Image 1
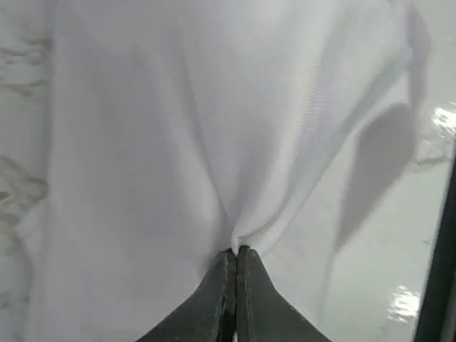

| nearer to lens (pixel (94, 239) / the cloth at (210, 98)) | cloth at (210, 98) |
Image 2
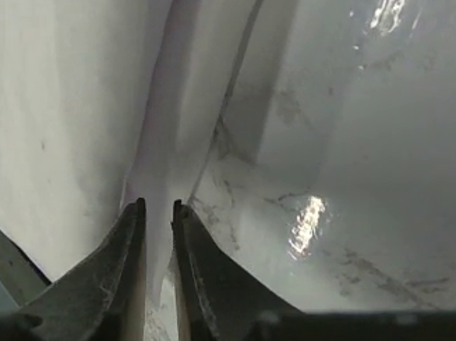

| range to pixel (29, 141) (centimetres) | 14.3 |
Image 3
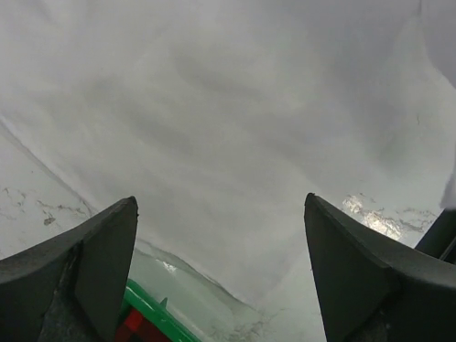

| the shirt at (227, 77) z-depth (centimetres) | 34.1 |
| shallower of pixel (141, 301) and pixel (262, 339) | pixel (141, 301) |
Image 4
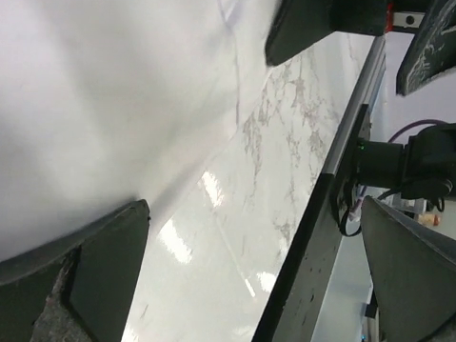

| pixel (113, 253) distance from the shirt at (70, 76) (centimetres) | 5.8 |
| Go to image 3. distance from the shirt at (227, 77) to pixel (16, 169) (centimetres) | 21.1 |
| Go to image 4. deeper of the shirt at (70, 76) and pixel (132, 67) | pixel (132, 67) |
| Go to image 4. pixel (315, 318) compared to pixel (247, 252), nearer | pixel (247, 252) |
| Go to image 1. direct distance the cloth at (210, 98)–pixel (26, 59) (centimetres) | 14.3 |
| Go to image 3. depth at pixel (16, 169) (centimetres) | 32.0 |
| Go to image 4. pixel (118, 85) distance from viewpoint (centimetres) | 14.1 |
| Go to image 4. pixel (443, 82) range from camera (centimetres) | 66.8 |
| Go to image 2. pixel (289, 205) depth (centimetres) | 14.3 |
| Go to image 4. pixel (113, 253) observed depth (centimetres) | 11.6 |
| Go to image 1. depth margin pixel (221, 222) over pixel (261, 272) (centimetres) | 2.9 |
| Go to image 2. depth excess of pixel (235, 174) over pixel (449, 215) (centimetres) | 4.4 |
